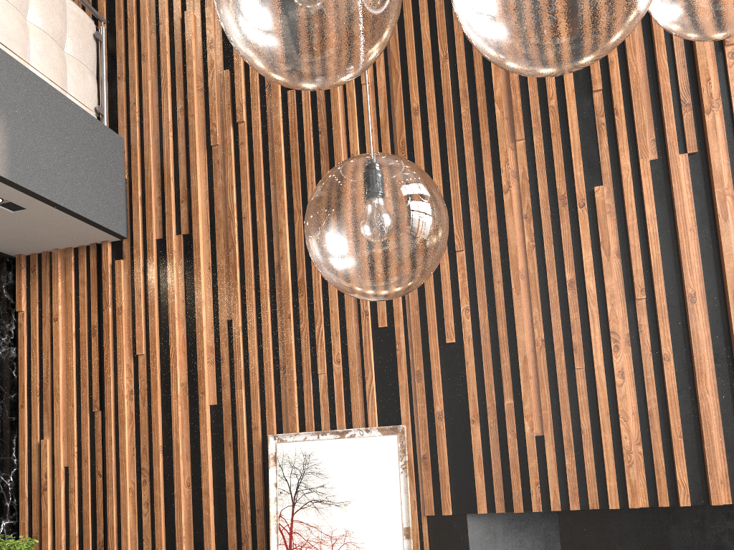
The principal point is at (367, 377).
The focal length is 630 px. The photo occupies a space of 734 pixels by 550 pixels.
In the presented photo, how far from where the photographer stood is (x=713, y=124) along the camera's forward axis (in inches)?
113

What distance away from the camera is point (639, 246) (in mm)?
2913

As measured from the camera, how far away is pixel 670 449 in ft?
9.30

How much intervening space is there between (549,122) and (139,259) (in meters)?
2.32

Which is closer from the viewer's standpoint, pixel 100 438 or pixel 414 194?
pixel 414 194

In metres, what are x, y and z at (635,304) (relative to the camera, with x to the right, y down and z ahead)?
(1.25, -0.34, 2.92)

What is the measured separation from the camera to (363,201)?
927mm

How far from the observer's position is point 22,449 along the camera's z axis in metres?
3.67

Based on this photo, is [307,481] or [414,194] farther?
[307,481]

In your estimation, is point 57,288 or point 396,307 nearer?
point 396,307

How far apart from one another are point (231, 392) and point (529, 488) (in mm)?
1624

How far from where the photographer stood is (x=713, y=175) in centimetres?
285

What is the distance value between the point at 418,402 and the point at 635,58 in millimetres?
1946

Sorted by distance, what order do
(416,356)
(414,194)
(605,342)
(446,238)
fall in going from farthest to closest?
(416,356) → (605,342) → (446,238) → (414,194)

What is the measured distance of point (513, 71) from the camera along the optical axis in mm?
747

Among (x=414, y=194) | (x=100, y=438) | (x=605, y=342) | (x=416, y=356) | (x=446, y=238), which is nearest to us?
(x=414, y=194)

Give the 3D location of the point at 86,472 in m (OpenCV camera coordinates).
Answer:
(-1.59, 0.54, 3.55)

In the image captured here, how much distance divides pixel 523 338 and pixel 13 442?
2960mm

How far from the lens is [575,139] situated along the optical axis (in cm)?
303

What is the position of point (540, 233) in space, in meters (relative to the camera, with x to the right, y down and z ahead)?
(0.85, -0.70, 3.06)

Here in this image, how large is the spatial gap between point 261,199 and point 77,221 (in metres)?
0.98

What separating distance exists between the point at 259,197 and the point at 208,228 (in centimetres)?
35

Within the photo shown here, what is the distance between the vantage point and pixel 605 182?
2998mm
